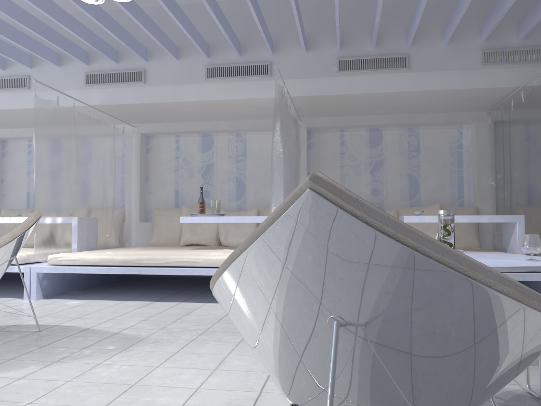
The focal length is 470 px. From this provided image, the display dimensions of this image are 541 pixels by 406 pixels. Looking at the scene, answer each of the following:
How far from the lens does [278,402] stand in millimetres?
1747

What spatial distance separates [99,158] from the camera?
5.32m

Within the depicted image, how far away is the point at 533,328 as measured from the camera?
2.90ft

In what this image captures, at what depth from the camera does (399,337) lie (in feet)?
2.98

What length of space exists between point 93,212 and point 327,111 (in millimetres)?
2910

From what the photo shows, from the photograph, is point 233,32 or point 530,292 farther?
point 233,32

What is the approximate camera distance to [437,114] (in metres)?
5.61

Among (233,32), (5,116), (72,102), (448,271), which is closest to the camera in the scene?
(448,271)

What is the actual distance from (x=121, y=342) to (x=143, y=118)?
378 centimetres

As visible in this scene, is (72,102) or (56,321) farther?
(72,102)

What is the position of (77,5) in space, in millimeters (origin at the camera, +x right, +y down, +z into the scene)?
(-1574, -1613, 3819)

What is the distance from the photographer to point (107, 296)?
14.3 ft

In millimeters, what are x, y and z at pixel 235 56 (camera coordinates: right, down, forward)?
(-369, -1559, 5000)

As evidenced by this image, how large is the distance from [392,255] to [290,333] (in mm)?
326

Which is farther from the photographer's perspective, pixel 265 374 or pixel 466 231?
pixel 466 231

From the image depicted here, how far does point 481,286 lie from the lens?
83 cm

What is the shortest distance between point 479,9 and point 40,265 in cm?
483

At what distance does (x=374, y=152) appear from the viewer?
590 cm

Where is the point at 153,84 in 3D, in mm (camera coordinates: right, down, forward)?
(-1282, -1300, 5134)

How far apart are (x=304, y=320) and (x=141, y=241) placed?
5448 millimetres

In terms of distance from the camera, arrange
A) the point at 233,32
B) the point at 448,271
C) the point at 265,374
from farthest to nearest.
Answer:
the point at 233,32 > the point at 265,374 > the point at 448,271

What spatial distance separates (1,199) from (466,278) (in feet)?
23.7

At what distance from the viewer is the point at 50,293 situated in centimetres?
434
